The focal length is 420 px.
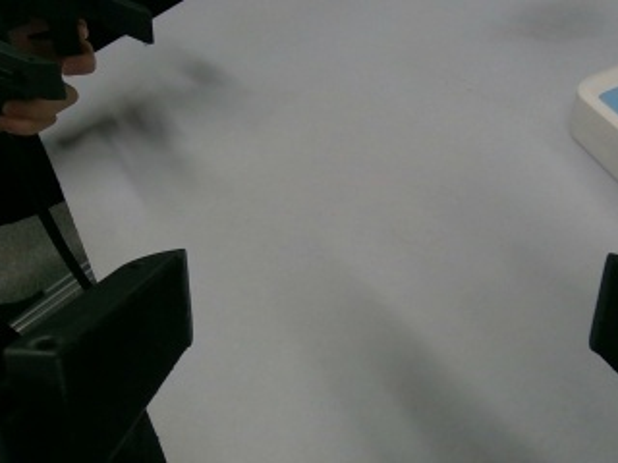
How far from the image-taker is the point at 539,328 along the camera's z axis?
16.4 centimetres

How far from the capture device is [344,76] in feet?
1.035

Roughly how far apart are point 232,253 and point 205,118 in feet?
0.484

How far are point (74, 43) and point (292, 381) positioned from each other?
29.4 centimetres

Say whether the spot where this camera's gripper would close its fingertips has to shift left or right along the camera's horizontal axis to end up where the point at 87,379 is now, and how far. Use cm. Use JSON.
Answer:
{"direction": "left", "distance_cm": 5.1}

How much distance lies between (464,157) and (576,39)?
0.118m

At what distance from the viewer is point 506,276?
181 mm

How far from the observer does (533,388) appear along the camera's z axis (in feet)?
0.502

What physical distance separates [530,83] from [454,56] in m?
0.061

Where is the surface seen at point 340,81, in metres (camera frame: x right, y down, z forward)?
(0.024, -0.112, 0.313)

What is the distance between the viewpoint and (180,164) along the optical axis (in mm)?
322

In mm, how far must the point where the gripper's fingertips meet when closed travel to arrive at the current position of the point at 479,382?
89

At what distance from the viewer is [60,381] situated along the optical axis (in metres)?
0.060

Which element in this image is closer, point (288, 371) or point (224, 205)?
point (288, 371)

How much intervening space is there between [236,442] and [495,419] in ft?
0.356

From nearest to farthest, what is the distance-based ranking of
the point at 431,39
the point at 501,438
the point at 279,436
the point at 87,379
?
the point at 87,379, the point at 501,438, the point at 279,436, the point at 431,39

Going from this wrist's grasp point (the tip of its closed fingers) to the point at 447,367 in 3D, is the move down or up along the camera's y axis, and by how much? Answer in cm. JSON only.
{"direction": "down", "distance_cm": 5.0}

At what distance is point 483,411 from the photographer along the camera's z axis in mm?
155

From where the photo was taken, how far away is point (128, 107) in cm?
40.5

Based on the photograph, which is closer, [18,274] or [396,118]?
[396,118]

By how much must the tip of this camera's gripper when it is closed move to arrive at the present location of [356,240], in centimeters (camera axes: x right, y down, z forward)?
(0.7, -0.2, 11.2)

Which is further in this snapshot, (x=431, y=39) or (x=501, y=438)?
(x=431, y=39)

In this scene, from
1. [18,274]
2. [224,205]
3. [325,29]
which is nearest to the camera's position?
[224,205]

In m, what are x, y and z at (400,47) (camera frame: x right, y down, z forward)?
(0.070, -0.140, 0.313)

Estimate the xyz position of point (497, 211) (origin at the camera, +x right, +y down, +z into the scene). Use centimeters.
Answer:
(9.4, -1.0, 20.2)

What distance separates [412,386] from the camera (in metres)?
0.170

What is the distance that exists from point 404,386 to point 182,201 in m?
0.196
